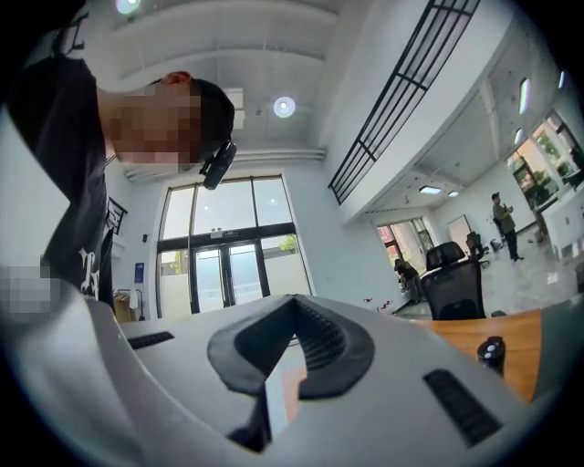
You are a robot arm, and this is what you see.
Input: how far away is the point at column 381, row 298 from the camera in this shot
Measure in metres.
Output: Approx. 2.83 m
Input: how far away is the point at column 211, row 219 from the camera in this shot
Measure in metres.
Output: Approx. 3.27 m
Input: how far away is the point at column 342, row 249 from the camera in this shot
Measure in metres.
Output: Approx. 3.24 m
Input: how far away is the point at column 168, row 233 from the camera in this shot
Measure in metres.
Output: Approx. 2.85 m
